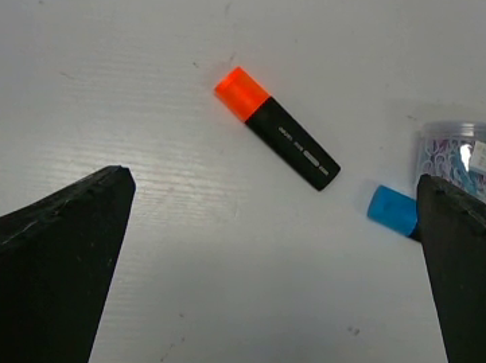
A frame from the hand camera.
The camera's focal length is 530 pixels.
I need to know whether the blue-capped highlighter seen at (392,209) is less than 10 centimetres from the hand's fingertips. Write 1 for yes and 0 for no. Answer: 0
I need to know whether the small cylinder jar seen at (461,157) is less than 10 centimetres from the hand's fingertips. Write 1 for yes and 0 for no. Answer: 0
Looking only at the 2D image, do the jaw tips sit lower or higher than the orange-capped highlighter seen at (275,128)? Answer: lower
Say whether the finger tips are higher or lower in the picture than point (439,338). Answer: higher
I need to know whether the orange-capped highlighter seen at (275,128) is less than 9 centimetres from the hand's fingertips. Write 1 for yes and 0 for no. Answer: 0
